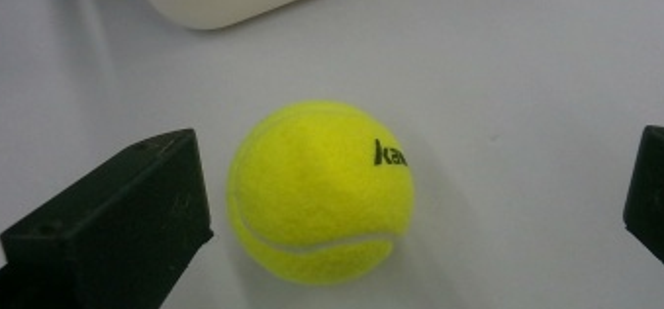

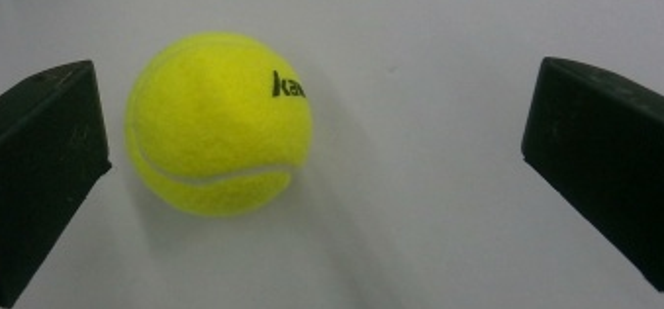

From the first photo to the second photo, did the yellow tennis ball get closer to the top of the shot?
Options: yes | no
yes
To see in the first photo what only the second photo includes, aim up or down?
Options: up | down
down
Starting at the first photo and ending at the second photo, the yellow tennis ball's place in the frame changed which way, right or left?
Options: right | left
left
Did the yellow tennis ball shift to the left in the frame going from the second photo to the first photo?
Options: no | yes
no
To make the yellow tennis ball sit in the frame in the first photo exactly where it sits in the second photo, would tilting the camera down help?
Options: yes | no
yes
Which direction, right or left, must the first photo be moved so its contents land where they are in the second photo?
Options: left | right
left
